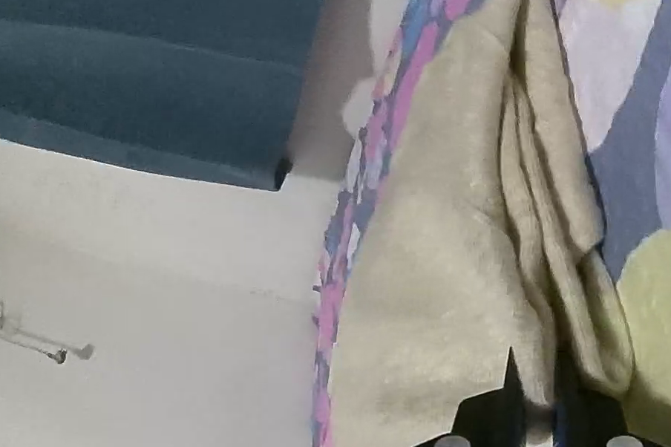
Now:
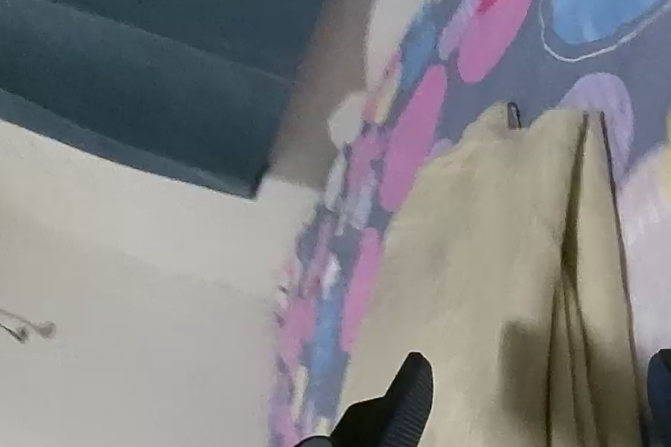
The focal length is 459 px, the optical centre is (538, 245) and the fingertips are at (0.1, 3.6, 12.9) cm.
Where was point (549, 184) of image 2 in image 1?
[500, 13]
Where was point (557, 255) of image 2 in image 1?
[505, 57]
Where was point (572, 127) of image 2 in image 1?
out of view
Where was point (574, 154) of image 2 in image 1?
out of view
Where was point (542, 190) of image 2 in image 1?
[493, 17]
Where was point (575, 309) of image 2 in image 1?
[519, 98]
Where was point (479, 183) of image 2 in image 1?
[451, 53]
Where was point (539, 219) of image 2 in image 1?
[490, 34]
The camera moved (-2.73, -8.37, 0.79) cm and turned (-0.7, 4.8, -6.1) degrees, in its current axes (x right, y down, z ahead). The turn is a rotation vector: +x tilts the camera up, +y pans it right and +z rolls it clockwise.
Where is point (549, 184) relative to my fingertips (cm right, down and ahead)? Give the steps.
Same point in image 1: (500, 13)
Lens distortion: too large to triangulate
Depth by eye ~ 19.0 cm
Right of the camera = (x - centre x) * depth / focal length = (549 - 538) * 19.0 / 459 = 0.5 cm
Down from the camera = (y - centre y) * depth / focal length = (184 - 245) * 19.0 / 459 = -2.5 cm
From the fingertips = (right, down, depth) - fingertips = (0.5, -2.5, 19.0) - (0.1, 3.6, 12.9) = (0.4, -6.1, 6.1) cm
Between the fingers? no
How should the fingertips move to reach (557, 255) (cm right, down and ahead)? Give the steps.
Same point in image 1: (505, 57)
Lens distortion: small
With the camera's turn undone = (505, 57) rotated by (0.7, -4.8, 6.1) degrees = (487, 44)
Disparity in y = 44 - 255 = -211 px
Pixels from centre = 44 - 245 = -201 px
Depth = (focal length * move down - pixels from centre * move ahead) / disparity = (459 * (-8.37) - (-201) * 0.79) / (-211) = (-3841.83 - (-158.79)) / (-211) = -3683.04 / (-211) = 17.5 cm
Right of the camera = (x - centre x) * depth / focal length = (557 - 538) * 17.5 / 459 = 0.7 cm
Down from the camera = (y - centre y) * depth / focal length = (255 - 245) * 17.5 / 459 = 0.4 cm
From the fingertips = (right, down, depth) - fingertips = (0.7, 0.4, 17.5) - (0.1, 3.6, 12.9) = (0.6, -3.2, 4.6) cm
Between the fingers? no
